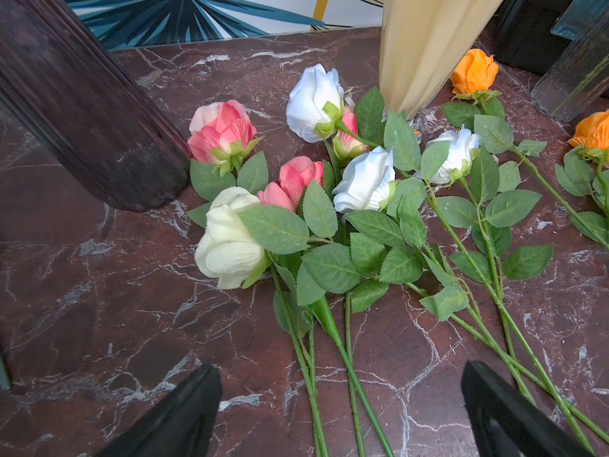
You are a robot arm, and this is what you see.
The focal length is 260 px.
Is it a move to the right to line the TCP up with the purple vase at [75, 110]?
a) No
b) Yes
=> a
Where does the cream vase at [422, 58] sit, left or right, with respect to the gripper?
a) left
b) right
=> b
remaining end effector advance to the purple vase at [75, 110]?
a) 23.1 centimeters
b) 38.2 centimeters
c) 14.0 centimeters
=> c
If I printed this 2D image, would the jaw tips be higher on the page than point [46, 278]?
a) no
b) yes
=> a
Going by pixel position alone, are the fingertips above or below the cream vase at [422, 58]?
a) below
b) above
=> a
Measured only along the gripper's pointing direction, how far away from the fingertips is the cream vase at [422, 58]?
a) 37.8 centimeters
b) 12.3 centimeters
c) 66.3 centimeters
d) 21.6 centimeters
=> d
